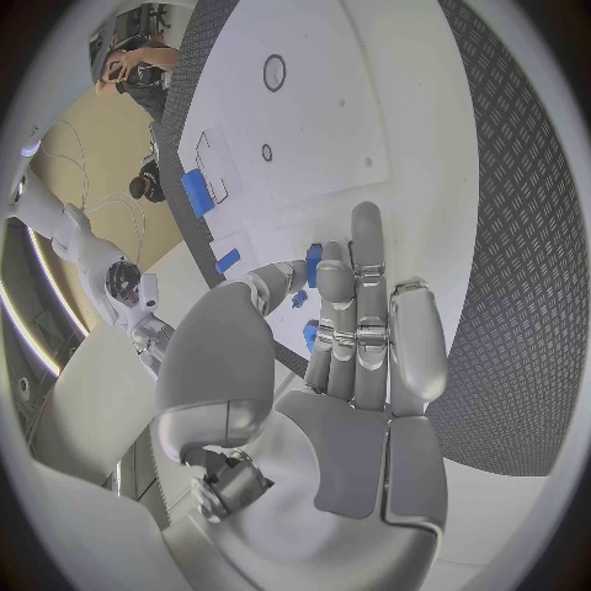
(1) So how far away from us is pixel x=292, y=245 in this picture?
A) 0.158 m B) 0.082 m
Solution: A
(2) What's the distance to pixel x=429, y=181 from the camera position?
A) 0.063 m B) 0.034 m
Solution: A
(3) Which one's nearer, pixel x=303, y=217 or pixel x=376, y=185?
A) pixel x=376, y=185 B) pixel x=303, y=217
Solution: A
